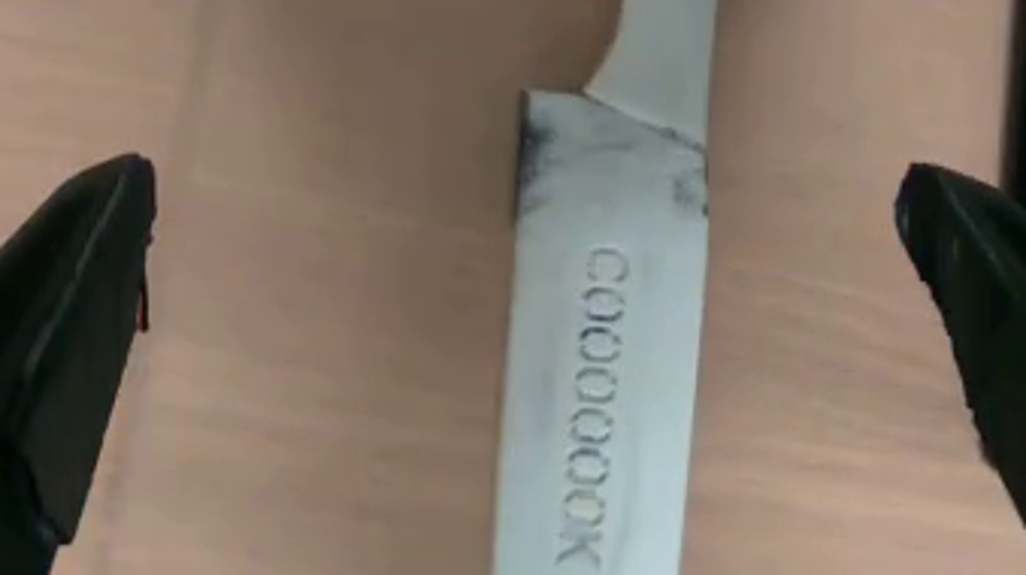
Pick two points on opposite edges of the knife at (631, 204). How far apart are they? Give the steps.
Actual size ≈ 4.7 cm
Edge pixels: (519, 195), (706, 211)
Size in the image = √((706 - 519)² + (211 - 195)²) = 188 px
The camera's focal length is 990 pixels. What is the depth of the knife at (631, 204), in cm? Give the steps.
Depth = focal length · actual size / size in the image = 990 · 4.7 / 188 = 24.8 cm
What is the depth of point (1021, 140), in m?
0.256
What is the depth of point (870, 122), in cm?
26.0
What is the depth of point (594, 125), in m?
0.246
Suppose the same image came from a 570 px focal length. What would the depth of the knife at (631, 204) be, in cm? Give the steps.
Depth = focal length · actual size / size in the image = 570 · 4.7 / 188 = 14.2 cm
